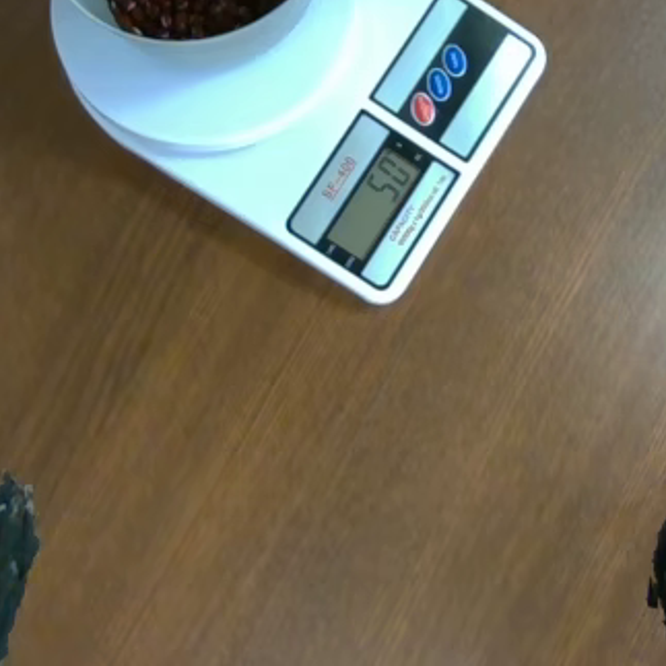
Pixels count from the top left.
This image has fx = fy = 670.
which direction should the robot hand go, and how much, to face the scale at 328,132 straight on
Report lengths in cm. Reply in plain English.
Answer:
Move 1.2 centimetres left and 0.3 centimetres up.
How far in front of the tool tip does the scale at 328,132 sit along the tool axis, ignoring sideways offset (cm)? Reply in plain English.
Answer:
Around 24.4 centimetres forward.
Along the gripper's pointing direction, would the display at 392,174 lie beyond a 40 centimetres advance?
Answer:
no
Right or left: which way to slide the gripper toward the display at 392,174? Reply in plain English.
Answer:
Confirmed: right.
